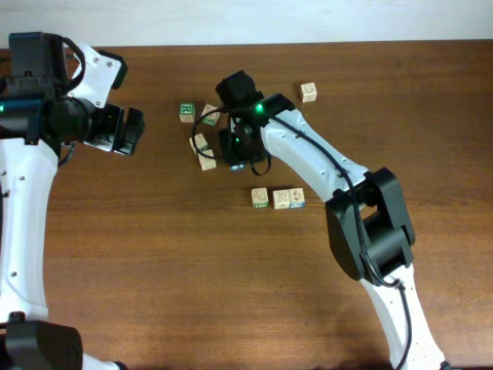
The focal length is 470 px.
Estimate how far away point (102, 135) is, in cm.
65.4
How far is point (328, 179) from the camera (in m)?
0.589
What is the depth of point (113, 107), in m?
0.645
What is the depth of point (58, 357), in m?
0.432
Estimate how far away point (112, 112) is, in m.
0.646
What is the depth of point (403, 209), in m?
0.580
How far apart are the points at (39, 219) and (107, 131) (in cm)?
21.6
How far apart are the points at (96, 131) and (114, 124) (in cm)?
2.6
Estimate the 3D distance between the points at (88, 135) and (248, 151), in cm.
29.5
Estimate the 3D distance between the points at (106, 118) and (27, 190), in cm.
22.3
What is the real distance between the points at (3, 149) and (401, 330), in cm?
53.3
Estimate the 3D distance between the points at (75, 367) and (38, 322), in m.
0.100
